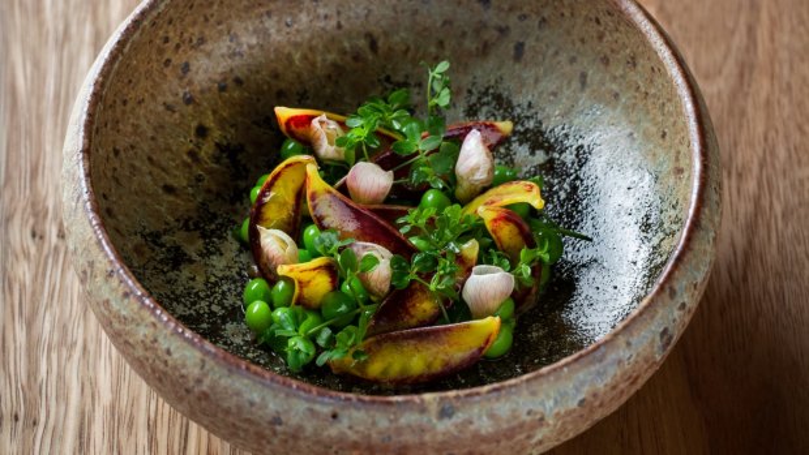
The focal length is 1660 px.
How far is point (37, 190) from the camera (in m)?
0.65
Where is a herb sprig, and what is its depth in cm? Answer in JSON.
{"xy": [433, 248], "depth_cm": 55.2}
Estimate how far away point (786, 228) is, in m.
0.63
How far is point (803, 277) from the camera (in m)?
0.62
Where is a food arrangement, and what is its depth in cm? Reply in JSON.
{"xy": [393, 241], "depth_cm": 56.2}
